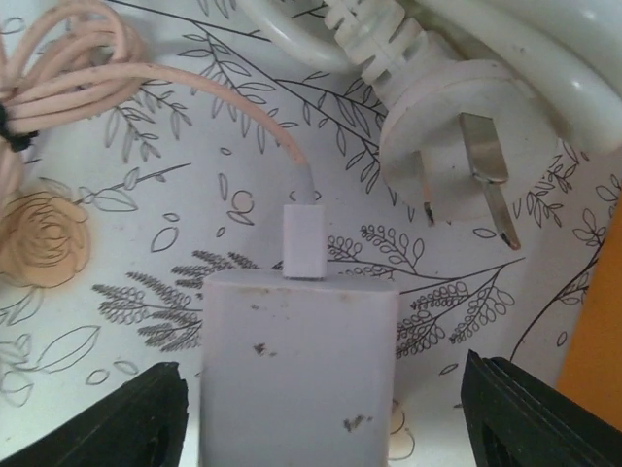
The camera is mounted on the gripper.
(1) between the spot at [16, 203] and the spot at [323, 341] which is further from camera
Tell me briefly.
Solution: Farther: the spot at [16, 203]
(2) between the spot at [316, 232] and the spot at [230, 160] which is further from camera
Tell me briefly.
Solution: Farther: the spot at [230, 160]
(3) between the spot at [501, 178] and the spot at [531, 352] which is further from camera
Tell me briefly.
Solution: Farther: the spot at [531, 352]
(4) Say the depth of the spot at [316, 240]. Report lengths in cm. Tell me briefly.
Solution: Estimated at 8.9 cm.
